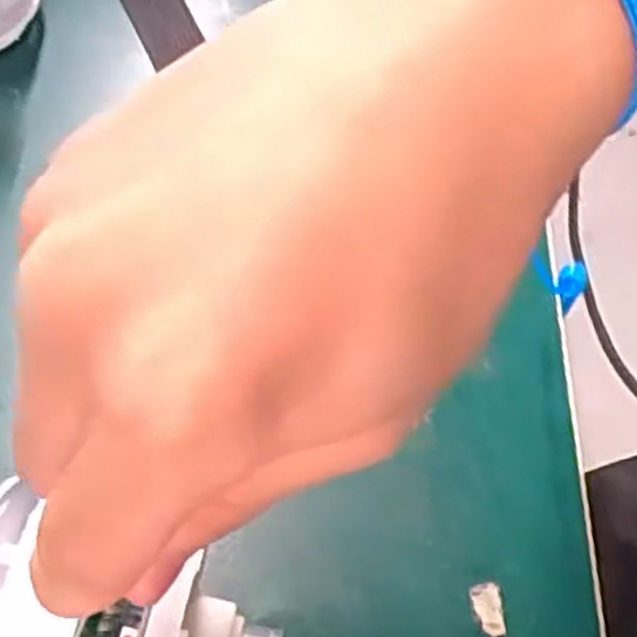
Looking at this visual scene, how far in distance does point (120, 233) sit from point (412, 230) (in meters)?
0.041

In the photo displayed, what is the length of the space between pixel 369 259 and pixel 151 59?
29.3 cm

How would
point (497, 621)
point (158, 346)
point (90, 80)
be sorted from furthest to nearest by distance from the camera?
point (90, 80)
point (497, 621)
point (158, 346)

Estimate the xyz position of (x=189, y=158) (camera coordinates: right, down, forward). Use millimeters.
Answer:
(-19, -23, 132)

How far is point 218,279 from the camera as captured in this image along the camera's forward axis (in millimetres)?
120

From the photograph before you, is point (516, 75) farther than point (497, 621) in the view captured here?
No

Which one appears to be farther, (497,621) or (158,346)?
(497,621)

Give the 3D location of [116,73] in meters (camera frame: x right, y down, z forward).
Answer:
(-0.086, -0.104, 0.387)

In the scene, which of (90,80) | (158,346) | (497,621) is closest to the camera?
(158,346)

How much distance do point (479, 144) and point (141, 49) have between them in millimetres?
293

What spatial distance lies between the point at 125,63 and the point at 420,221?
0.293 meters

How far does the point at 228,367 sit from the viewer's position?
0.383 feet

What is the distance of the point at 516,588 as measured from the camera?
0.883ft

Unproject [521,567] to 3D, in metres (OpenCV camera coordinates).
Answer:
(0.061, 0.075, 0.271)

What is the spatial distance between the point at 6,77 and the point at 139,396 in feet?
0.984

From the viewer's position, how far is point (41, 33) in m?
0.388

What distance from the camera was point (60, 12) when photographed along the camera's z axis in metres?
0.397

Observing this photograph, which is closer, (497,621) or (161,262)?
(161,262)

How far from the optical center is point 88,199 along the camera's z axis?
0.132 m

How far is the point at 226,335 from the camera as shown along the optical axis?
0.384 feet

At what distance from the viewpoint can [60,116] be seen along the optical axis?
0.367m

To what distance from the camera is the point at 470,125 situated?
12.8 cm
